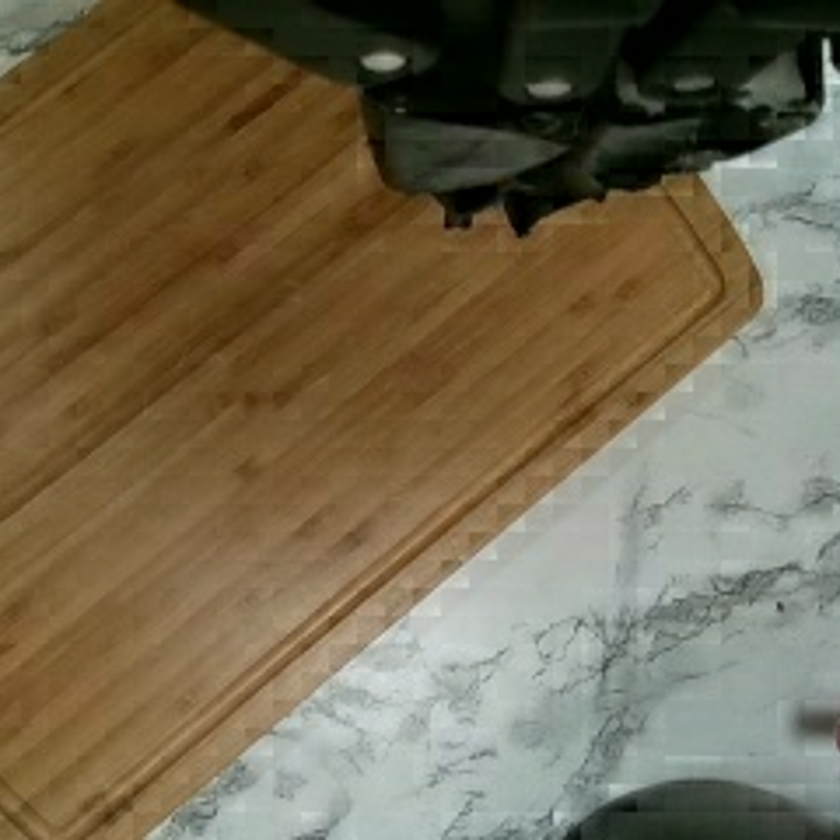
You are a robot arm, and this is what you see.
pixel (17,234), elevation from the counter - 17 millimeters.
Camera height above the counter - 466 millimeters.
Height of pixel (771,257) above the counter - 0 millimeters.
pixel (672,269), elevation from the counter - 18 millimeters.
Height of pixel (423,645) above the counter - 0 millimeters.
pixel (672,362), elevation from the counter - 17 millimeters.
